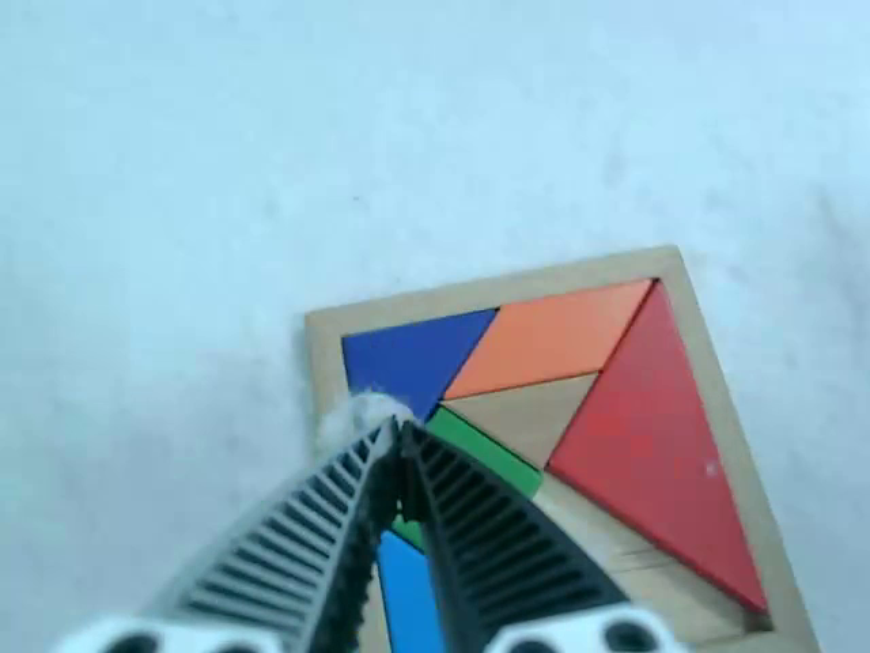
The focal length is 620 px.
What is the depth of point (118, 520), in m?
0.16
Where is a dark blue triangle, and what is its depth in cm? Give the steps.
Location: (407, 359)
Edges: (417, 323), (433, 411)
Span in the image = √((433 - 417)² + (411 - 323)²) = 89 px
Physical span ≈ 2.4 cm
Distance = focal length × physical span / span in the image = 620 × 2.4 / 89 = 16.7 cm
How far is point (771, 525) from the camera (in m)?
0.16
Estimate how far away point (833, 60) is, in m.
0.20
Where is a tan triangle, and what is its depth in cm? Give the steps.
Location: (524, 410)
Edges: (519, 388), (533, 466)
Span in the image = √((533 - 519)² + (466 - 388)²) = 79 px
Physical span ≈ 2.0 cm
Distance = focal length × physical span / span in the image = 620 × 2.0 / 79 = 15.7 cm
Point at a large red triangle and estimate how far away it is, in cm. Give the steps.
Location: (651, 434)
Edges: (580, 490), (715, 446)
Span in the image = √((715 - 580)² + (490 - 446)²) = 142 px
Physical span ≈ 3.8 cm
Distance = focal length × physical span / span in the image = 620 × 3.8 / 142 = 16.6 cm
